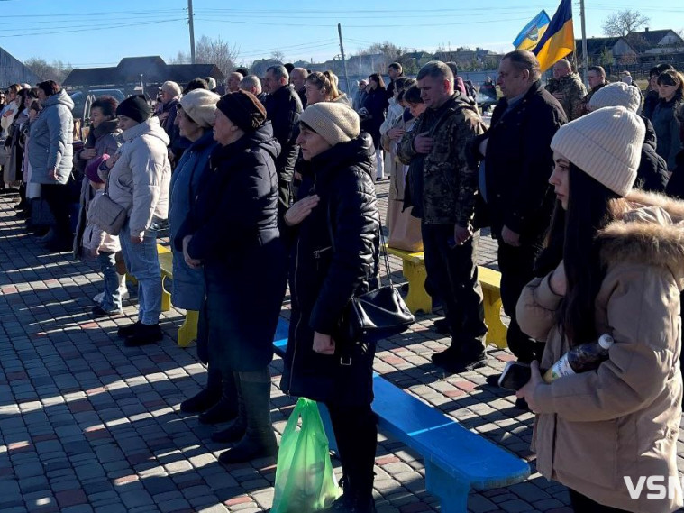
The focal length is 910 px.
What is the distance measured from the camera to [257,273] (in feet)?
15.9

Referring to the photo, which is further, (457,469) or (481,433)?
(481,433)

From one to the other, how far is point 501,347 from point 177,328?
277 centimetres

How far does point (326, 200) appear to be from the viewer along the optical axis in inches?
156

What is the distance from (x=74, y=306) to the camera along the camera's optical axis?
8.64m

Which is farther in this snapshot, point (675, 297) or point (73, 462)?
point (73, 462)

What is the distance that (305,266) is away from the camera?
4.05 meters

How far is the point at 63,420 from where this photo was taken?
19.1 ft

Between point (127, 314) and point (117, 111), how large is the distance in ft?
6.65

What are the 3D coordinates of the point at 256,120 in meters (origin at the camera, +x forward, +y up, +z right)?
(4.93, 0.74, -0.46)

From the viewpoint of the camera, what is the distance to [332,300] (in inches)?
151

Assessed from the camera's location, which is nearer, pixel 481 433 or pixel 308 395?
pixel 308 395

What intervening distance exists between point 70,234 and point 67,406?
5.51 metres

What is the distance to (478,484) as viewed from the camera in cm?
375

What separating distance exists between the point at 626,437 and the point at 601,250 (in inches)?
22.3

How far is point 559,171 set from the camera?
2.84 m

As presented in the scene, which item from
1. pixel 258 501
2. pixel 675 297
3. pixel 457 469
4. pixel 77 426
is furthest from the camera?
pixel 77 426

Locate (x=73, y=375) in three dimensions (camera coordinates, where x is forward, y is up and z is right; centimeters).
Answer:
(671, -88, -198)

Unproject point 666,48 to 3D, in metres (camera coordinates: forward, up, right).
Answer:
(65.64, 14.96, 23.31)

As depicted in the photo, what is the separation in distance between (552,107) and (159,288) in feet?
11.6

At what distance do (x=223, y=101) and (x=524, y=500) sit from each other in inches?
102

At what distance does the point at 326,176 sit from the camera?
399 cm

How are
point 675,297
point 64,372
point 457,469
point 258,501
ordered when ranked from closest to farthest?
point 675,297 → point 457,469 → point 258,501 → point 64,372
